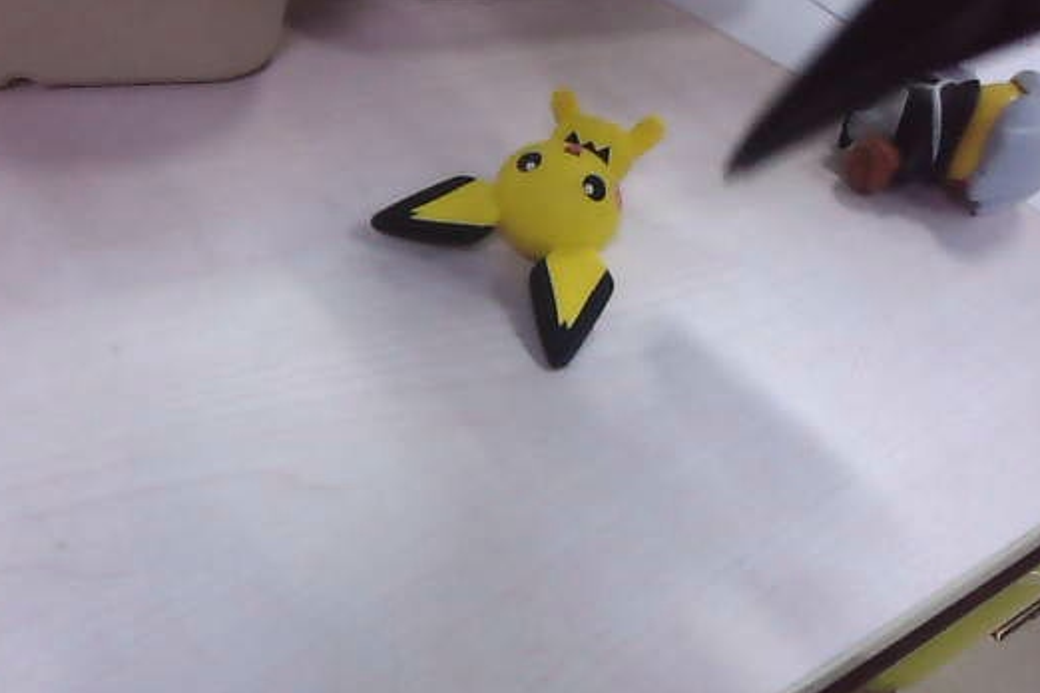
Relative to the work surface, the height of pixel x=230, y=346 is 0.0cm.
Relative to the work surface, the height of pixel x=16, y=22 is 2.4cm.
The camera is 16.0cm above the work surface.
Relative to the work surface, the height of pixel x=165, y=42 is 1.6cm.
